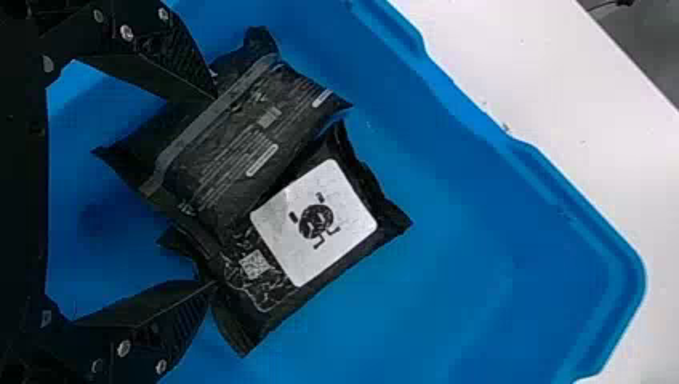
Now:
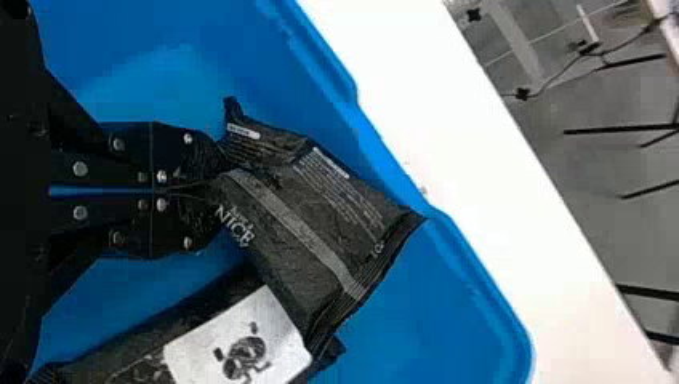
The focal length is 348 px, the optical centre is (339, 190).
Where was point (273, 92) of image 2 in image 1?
[344, 59]
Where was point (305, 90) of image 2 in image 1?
[373, 50]
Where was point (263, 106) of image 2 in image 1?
[337, 74]
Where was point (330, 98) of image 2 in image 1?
[398, 52]
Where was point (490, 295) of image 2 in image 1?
[589, 219]
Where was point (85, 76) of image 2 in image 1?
hidden
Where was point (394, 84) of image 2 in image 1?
[461, 24]
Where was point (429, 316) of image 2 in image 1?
[527, 249]
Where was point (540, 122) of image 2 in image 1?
[657, 26]
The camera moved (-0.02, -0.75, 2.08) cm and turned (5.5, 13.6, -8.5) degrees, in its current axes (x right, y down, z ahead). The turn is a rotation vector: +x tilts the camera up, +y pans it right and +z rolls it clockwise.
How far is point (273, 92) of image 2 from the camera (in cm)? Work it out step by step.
In image 1: (344, 59)
Lens distortion: small
With the camera's turn undone = (344, 59) rotated by (-5.5, -13.6, 8.5) degrees = (278, 90)
Shift in x = 278 - 273 = 5 px, too small to triangulate
Estimated depth ≈ 20.5 cm
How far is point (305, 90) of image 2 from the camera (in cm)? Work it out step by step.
In image 1: (373, 50)
Lens distortion: small
With the camera's turn undone = (373, 50) rotated by (-5.5, -13.6, 8.5) degrees = (308, 88)
Shift in x = 308 - 305 = 3 px, too small to triangulate
Estimated depth ≈ 18.9 cm
